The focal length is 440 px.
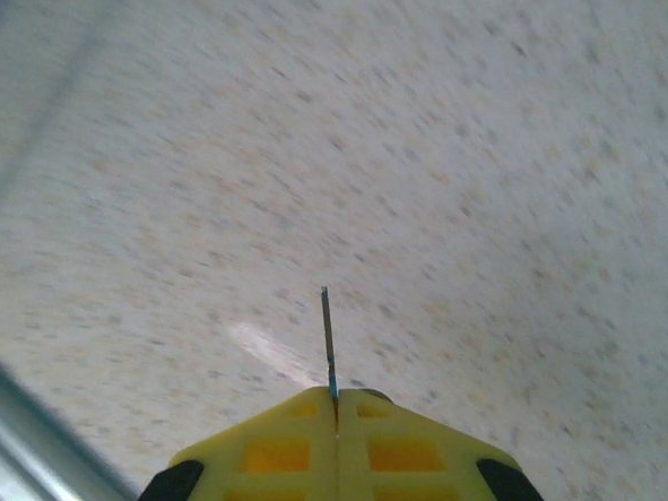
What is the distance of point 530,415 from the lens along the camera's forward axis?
13.9 centimetres

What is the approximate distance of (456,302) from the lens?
0.149m

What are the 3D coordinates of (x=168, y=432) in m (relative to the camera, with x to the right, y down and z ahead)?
(-0.074, 0.082, 0.197)

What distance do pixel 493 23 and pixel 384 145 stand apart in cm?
5.3

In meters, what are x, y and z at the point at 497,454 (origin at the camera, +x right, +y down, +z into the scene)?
(0.024, 0.030, 0.065)

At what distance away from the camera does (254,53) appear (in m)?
0.184

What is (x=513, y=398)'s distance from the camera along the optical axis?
0.141m

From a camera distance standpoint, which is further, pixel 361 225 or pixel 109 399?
pixel 109 399

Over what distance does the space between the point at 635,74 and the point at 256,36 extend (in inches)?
5.46

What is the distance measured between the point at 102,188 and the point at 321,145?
4.76 inches

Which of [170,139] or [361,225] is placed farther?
[170,139]

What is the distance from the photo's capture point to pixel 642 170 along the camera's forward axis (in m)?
0.129

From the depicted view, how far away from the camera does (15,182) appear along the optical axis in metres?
0.247

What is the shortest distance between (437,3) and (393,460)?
0.148 m

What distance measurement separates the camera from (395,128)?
15.9 cm

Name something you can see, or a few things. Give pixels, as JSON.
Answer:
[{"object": "key", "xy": [328, 336]}]

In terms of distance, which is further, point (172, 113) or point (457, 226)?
point (172, 113)

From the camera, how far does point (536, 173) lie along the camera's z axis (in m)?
0.140
